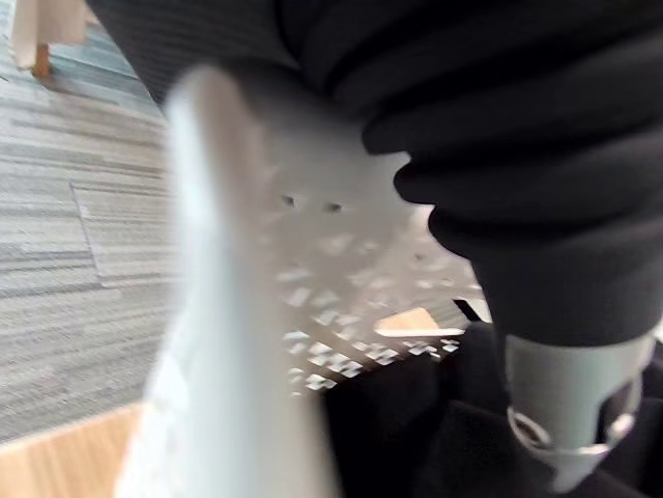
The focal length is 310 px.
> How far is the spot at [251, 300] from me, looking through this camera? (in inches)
2.5 in, roughly.
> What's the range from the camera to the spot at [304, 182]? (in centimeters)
That's 6.2 cm.
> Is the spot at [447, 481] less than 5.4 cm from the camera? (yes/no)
no
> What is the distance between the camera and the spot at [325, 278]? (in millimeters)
The spot at [325, 278] sits about 94 mm away.
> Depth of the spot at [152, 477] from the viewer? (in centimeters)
Approximately 9.1 cm.
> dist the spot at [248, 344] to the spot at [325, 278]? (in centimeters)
About 3.5 cm, straight-line.
